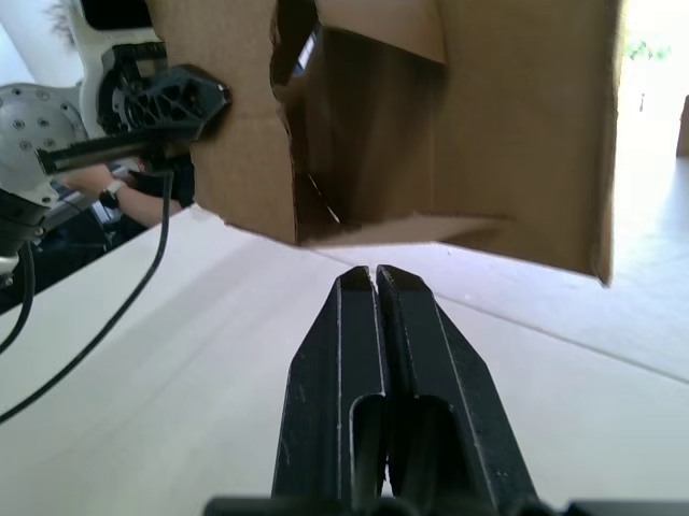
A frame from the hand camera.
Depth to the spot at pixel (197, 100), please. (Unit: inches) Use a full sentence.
From where the picture was taken, the spot at pixel (197, 100) is about 6.3 inches away.
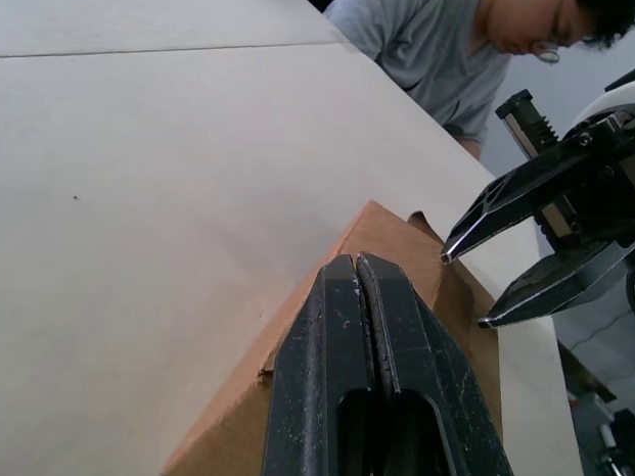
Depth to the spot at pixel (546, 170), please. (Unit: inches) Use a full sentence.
From where the picture was taken, the spot at pixel (546, 170) is about 5.6 inches away.
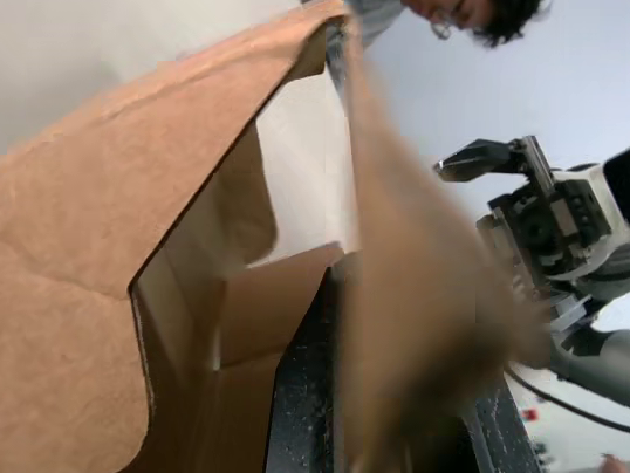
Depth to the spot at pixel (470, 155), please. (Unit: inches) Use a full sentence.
From where the picture was taken, the spot at pixel (470, 155) is about 11.2 inches away.
